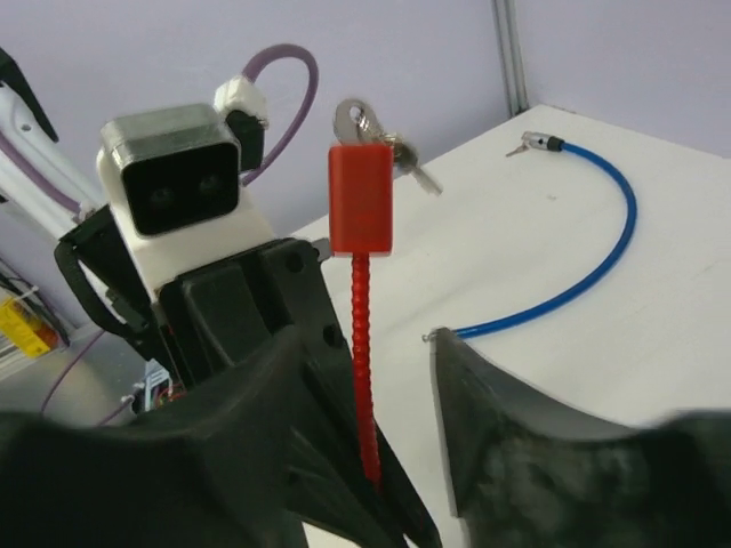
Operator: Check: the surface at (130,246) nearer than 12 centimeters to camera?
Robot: no
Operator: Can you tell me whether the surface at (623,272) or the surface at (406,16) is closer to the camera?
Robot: the surface at (623,272)
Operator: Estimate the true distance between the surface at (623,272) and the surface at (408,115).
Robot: approx. 54.1 centimeters
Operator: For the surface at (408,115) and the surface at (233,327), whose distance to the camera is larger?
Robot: the surface at (408,115)
